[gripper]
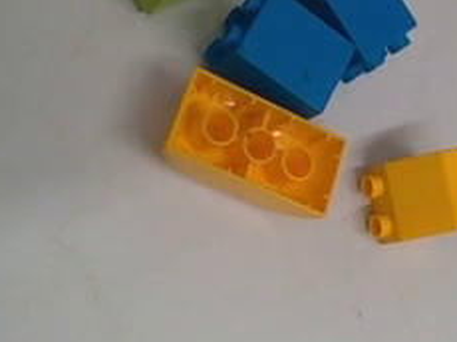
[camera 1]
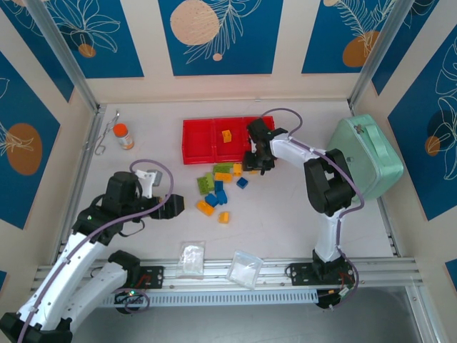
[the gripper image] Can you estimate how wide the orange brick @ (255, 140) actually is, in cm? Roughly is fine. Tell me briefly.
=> Approximately 3 cm.
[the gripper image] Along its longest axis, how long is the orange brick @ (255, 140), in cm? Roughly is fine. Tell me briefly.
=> 6 cm or so.
